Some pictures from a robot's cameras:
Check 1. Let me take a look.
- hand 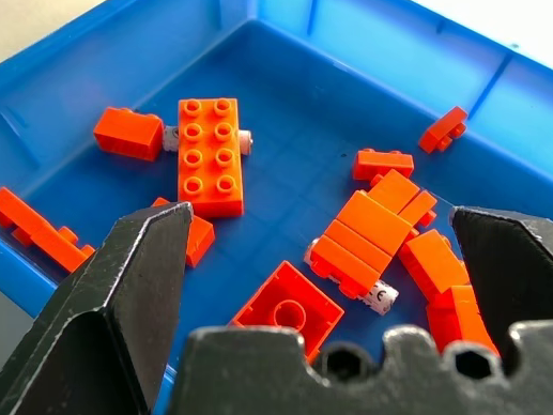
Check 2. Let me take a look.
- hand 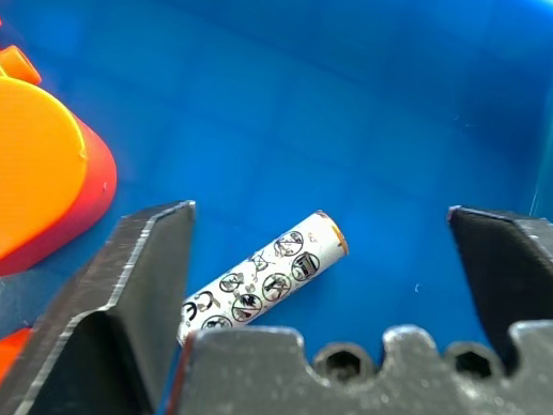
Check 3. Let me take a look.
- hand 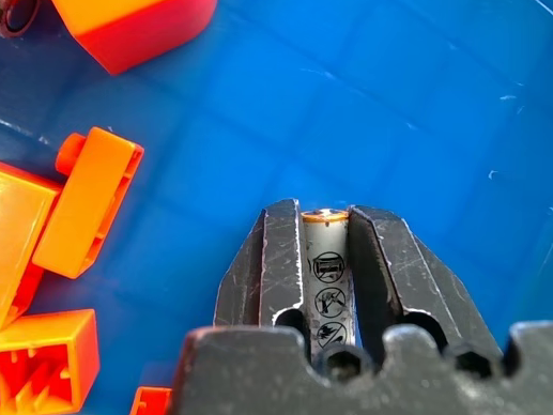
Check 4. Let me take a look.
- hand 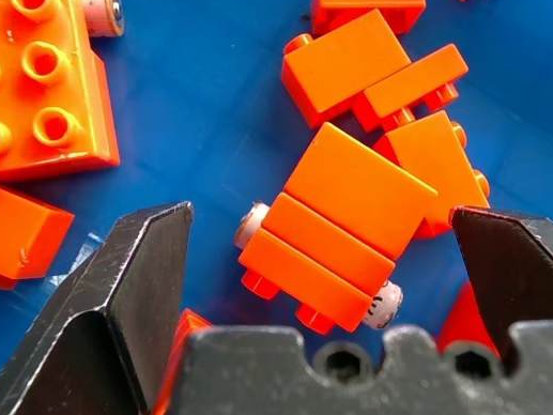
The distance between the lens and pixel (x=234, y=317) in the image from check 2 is 0.124 m.
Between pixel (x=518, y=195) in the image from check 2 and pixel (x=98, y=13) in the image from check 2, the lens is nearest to pixel (x=98, y=13) in the image from check 2.
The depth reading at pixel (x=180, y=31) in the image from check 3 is 0.108 m.
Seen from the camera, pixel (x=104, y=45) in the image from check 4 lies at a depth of 0.132 m.
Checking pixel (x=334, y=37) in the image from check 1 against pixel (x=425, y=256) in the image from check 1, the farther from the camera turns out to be pixel (x=334, y=37) in the image from check 1.
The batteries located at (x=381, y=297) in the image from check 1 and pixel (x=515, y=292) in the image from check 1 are 0.113 m apart.
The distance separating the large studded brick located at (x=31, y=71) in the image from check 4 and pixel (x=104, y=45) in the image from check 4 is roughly 0.034 m.
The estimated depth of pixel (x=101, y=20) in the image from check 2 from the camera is 0.133 m.
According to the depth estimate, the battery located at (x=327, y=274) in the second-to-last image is 0.102 m from the camera.
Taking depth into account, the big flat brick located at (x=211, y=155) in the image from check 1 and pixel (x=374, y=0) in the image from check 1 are 0.126 m apart.
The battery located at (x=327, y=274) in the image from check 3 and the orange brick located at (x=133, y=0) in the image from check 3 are 0.073 m apart.
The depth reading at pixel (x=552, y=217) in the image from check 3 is 0.150 m.
